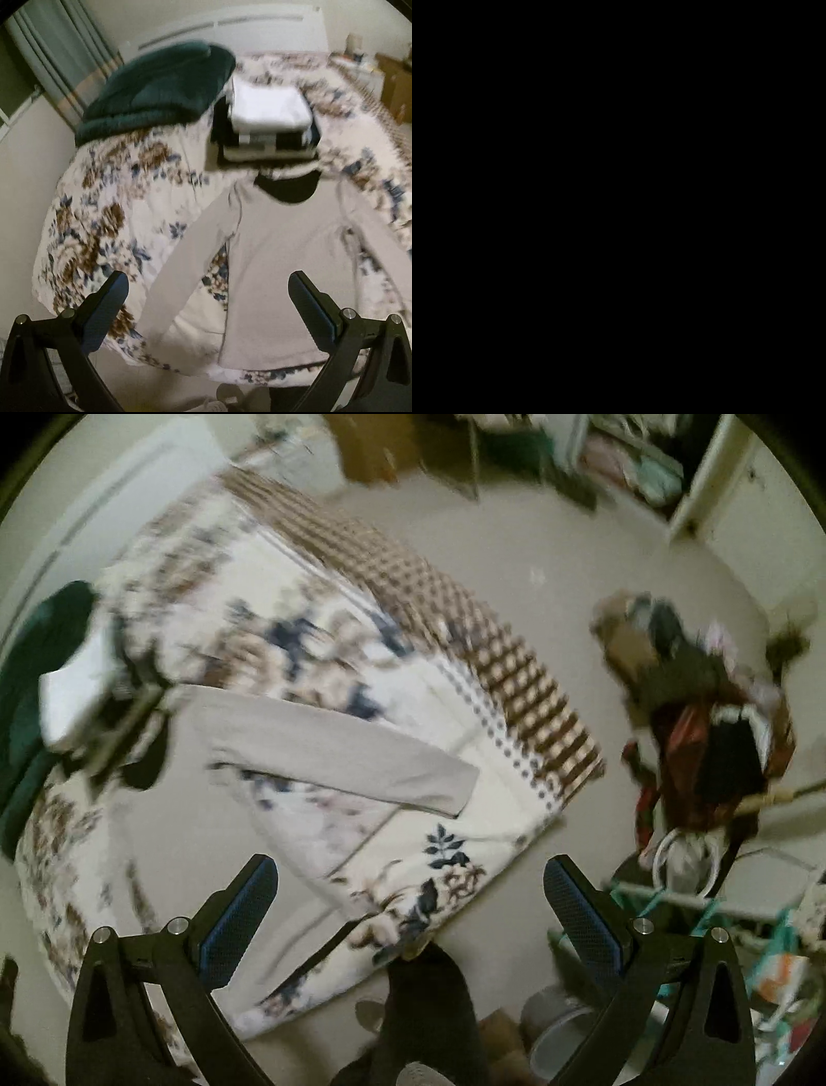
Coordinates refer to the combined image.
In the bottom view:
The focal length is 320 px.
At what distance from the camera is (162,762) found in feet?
1.23

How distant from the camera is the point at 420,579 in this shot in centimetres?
40.9

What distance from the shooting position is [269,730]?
1.175 ft

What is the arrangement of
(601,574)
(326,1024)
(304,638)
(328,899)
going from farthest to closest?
1. (601,574)
2. (326,1024)
3. (304,638)
4. (328,899)

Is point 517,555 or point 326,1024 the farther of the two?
point 517,555

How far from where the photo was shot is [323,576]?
41.9 centimetres

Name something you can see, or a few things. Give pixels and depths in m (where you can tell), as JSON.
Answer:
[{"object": "bedspread", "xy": [289, 621], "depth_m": 0.402}, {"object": "drying rack", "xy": [724, 905]}]

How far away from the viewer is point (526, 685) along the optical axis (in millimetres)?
367

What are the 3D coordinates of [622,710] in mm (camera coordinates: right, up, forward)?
(680, 167, 843)

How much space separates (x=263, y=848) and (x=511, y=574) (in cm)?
117.3

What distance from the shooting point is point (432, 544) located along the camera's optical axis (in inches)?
41.55

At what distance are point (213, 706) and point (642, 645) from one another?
1.07m

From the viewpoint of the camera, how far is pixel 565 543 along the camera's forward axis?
104.8cm

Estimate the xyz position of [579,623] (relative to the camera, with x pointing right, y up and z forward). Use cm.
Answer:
(59.6, 49.9, 93.2)

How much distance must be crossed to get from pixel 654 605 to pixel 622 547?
0.78 metres

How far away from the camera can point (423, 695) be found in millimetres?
363

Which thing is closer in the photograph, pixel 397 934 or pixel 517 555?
pixel 397 934

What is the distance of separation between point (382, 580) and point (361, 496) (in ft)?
4.46
